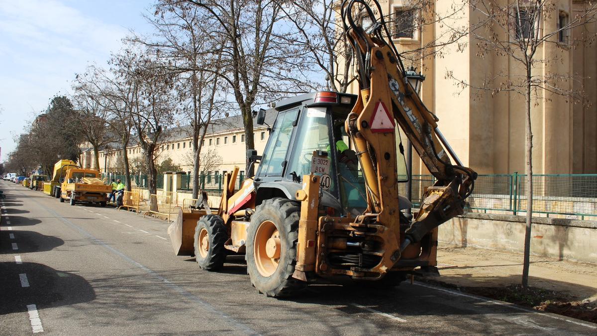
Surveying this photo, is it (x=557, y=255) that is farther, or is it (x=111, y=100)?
(x=111, y=100)

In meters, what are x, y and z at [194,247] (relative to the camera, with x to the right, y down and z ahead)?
(-2.03, 1.55, 9.84)

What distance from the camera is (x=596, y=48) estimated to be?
23.4 meters

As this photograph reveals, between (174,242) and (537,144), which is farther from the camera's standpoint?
(537,144)

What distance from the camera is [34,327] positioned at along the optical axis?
5520 millimetres

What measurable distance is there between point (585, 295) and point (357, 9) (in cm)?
947

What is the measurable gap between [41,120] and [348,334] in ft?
240

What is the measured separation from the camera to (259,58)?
15.4m

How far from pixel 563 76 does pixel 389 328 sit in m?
7.10

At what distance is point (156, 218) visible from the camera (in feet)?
77.7

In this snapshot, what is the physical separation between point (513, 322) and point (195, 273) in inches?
210

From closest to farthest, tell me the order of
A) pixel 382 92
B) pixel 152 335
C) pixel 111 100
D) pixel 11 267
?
1. pixel 152 335
2. pixel 382 92
3. pixel 11 267
4. pixel 111 100

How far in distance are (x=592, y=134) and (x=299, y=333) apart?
21.9 metres

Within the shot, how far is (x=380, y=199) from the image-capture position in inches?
245

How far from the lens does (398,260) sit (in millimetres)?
6133

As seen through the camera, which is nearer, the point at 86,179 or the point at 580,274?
the point at 580,274

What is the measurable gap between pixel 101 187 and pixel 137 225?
14421 millimetres

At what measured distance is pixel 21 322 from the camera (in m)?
5.71

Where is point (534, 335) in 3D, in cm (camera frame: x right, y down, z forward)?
(267, 190, 570)

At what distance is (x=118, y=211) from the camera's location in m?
27.3

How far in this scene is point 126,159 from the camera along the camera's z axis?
1471 inches

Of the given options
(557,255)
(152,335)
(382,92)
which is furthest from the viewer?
(557,255)

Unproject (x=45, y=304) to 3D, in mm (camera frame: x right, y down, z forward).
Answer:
(-3301, 1779, 6570)
